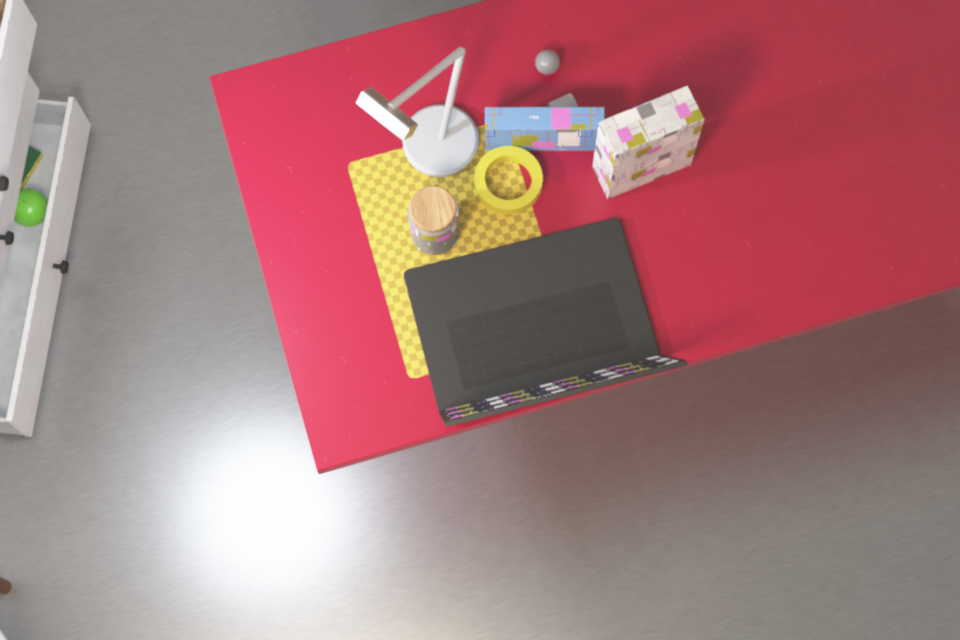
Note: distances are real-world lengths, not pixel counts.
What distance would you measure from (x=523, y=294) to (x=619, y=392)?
0.78m

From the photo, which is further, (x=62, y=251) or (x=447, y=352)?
(x=62, y=251)

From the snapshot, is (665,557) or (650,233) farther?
(665,557)

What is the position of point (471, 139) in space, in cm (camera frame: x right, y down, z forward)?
(-1.4, -29.0, 274.9)

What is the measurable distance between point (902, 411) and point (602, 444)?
1.966 feet

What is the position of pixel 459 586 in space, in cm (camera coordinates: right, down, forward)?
(-4.0, 51.5, 330.9)

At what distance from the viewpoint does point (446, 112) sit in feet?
8.78

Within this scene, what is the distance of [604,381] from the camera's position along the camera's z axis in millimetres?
2430

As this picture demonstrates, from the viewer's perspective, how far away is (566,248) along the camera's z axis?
2703 mm

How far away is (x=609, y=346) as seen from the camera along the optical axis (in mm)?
2657

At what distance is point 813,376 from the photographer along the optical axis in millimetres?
3415

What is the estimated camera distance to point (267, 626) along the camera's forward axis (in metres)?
3.29

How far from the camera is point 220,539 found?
3339 mm

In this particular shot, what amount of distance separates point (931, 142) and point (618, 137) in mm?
556

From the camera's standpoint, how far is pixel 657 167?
2692 mm

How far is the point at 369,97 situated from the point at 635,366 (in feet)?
1.83

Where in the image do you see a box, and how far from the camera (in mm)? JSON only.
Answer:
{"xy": [647, 142], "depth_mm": 2560}

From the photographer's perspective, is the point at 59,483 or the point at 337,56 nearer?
the point at 337,56
